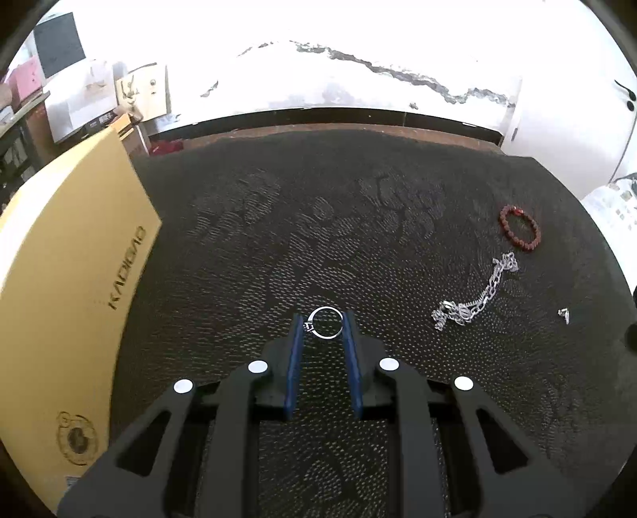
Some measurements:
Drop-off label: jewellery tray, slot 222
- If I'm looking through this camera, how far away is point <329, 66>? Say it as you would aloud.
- One hundred three centimetres.
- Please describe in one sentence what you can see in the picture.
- A black gripper with blue-edged tips is over a dark, textured table surface with several pieces of jewellery on it, a tan box to the left and a cracked white wall behind.
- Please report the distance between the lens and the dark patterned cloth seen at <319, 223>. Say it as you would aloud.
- Twenty centimetres.
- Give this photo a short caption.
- Gripper among jewellery on black table
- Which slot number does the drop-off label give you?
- Slot 222
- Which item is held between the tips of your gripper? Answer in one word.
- Ring
